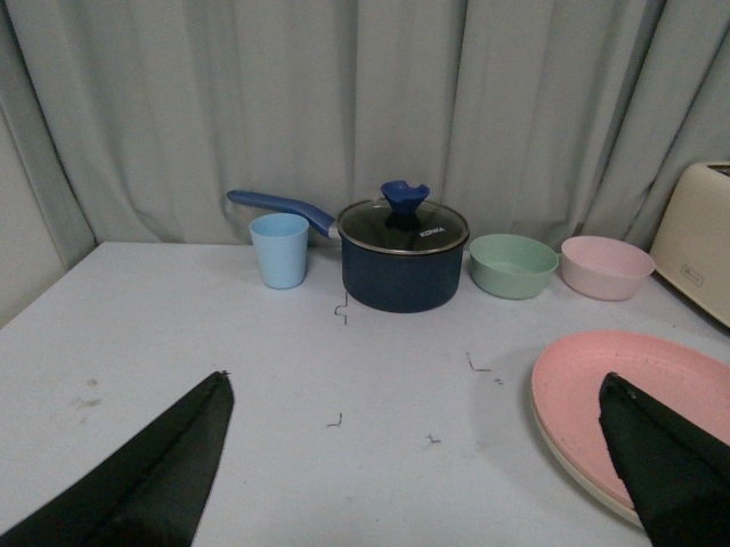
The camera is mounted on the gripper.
Q: distance from the point at 576,213 to the point at 370,295 in mm?
A: 339 mm
Q: distance from the point at 354,515 to the point at 97,223 in mm?
A: 594 mm
Q: distance from the point at 203,271 to the point at 209,272 in mm?
A: 10 mm
Q: Seen from the camera, which is farther off, the point at 203,271 or the point at 225,495?
A: the point at 203,271
Q: What distance is the point at 370,295 from the camera at in mm?
A: 573 mm
Q: Would you say the point at 209,272 lies more than 890 mm from where the camera is?
A: nope
